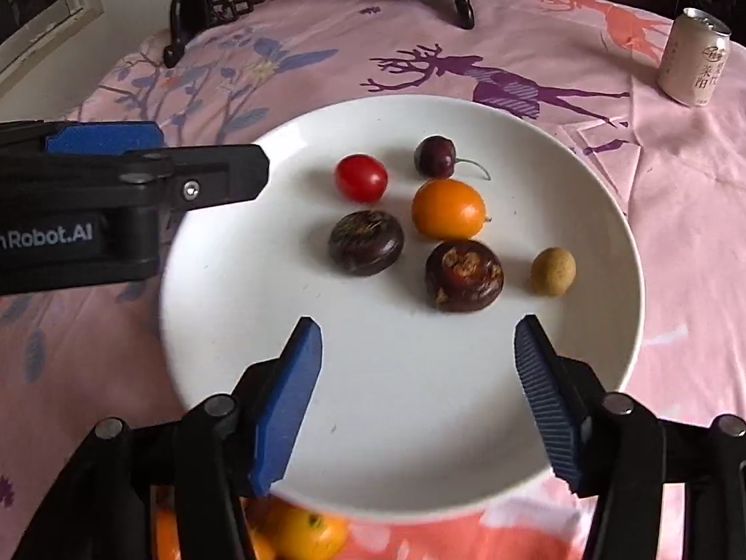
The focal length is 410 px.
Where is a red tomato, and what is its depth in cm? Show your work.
Position in the image: (361, 177)
Edge pixels: (335, 179), (388, 179)
Size in pixels = 388 - 335 = 53 px
Real size ≈ 3.2 cm
Distance = focal length × real size / size in pixels = 410 × 3.2 / 53 = 24.8 cm
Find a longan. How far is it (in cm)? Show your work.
Position in the image: (554, 272)
Edge pixels: (553, 247), (553, 297)
Size in pixels = 297 - 247 = 50 px
Real size ≈ 2.6 cm
Distance = focal length × real size / size in pixels = 410 × 2.6 / 50 = 21.3 cm
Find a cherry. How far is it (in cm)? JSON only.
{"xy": [435, 155], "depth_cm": 25.2}
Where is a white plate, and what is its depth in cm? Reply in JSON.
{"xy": [599, 211], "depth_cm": 22.1}
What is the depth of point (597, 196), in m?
0.224
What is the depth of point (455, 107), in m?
0.277
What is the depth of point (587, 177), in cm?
23.3
